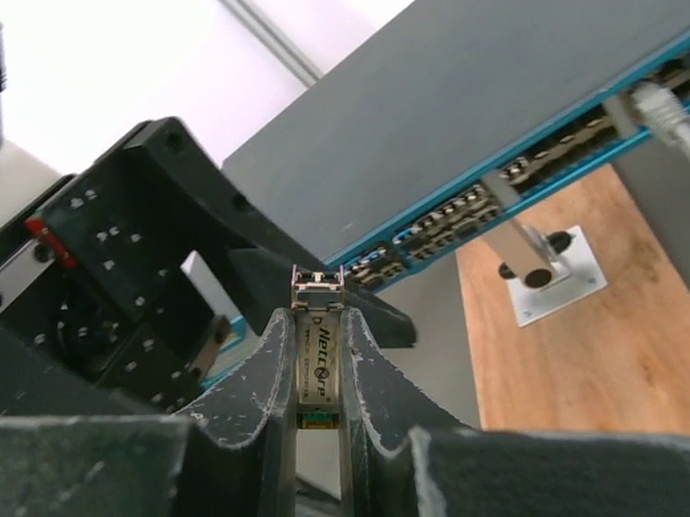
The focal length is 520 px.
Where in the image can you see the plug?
[315,371]

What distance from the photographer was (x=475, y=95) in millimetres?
316

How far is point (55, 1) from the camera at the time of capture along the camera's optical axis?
0.74 meters

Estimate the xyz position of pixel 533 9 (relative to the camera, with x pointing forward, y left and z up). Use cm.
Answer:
(32.6, -12.0, 15.8)

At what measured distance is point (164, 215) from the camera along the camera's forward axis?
7.54 inches

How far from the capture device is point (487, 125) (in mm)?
289

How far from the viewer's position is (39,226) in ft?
0.51

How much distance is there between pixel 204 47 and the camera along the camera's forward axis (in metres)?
0.85

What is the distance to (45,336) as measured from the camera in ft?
0.52

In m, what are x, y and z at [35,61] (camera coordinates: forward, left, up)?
(0.746, 0.457, 0.290)

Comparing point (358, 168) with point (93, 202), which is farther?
point (358, 168)

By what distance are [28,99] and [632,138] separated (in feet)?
2.65

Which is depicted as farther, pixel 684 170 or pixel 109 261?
pixel 684 170

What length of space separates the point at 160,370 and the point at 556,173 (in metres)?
0.22

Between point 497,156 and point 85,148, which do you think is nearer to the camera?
point 497,156

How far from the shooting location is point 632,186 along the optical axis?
58.7 centimetres

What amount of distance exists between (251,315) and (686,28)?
0.23 m
